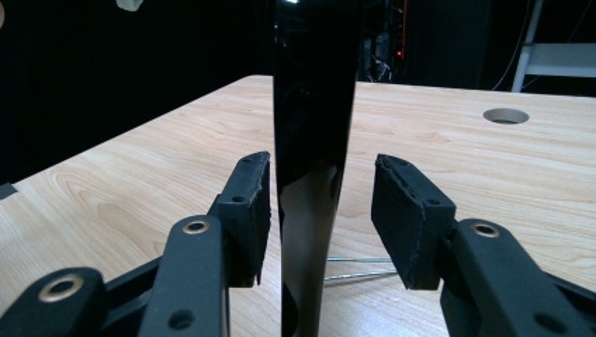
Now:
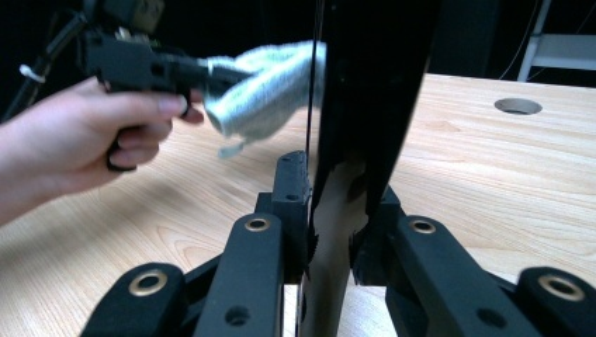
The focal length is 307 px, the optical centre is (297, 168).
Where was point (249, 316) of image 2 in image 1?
on the gripper
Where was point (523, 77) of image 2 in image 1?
[518, 86]
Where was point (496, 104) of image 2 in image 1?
[485, 114]
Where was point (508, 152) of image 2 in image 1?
[496, 161]
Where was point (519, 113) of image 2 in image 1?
[508, 122]
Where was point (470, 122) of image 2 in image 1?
[459, 133]
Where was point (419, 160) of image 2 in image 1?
hidden
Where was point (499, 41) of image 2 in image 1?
[492, 51]
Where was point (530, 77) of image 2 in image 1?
[524, 86]
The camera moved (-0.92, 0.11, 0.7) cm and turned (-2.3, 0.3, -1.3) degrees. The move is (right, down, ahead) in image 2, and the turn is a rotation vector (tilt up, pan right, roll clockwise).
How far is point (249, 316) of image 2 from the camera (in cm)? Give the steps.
In image 1: it moves with the camera, so can't triangulate
Depth ≈ 4.9 cm
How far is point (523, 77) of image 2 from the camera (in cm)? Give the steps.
In image 1: (518, 86)
Lens distortion: small
Without the rotation = (518, 86) rotated by (2.3, -0.3, 1.3) degrees = (520, 78)
Parallax in x = 520 - 523 = -3 px, too small to triangulate
Depth ≈ 149.1 cm
